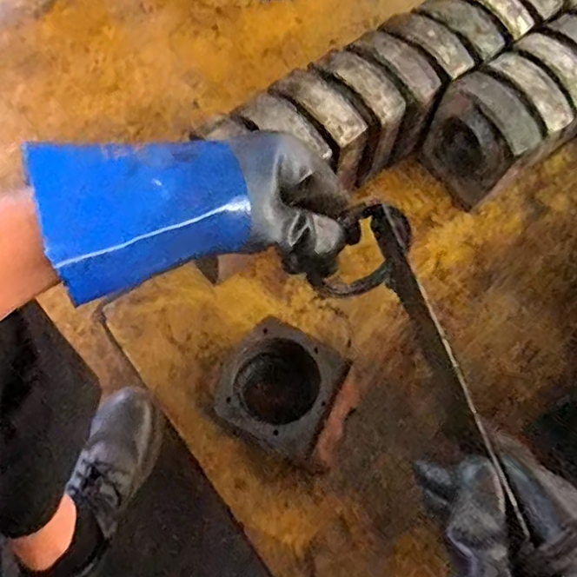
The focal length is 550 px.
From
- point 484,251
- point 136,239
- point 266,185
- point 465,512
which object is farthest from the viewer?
point 484,251

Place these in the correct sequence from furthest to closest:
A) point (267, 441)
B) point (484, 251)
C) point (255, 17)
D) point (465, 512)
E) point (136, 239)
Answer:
point (255, 17)
point (484, 251)
point (267, 441)
point (136, 239)
point (465, 512)

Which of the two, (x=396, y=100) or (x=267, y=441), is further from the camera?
(x=396, y=100)

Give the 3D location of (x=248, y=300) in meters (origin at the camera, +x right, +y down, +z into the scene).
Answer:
(-0.064, 0.019, 0.893)

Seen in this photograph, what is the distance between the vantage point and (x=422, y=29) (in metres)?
0.918

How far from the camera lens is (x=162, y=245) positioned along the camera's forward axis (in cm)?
32.0

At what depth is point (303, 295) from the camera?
0.918 m

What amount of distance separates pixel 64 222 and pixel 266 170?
0.121 meters

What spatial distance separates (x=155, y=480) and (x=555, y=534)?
2.106 ft

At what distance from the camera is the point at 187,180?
1.075 feet

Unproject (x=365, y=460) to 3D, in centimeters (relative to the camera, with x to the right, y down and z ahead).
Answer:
(11.1, 24.8, 79.9)

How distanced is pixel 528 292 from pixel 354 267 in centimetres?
30.5

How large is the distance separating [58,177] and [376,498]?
64.3 cm

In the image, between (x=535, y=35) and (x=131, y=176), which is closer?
(x=131, y=176)

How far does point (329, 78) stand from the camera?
857mm

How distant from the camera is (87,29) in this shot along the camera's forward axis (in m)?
1.121

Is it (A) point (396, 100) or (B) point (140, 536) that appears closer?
(B) point (140, 536)

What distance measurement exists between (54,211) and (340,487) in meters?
0.615

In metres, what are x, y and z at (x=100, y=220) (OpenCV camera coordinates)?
(-0.102, -0.037, 0.301)

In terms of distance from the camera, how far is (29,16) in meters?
1.136

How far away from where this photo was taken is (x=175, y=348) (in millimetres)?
854

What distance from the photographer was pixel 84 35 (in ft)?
3.667

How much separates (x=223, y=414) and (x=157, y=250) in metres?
0.440
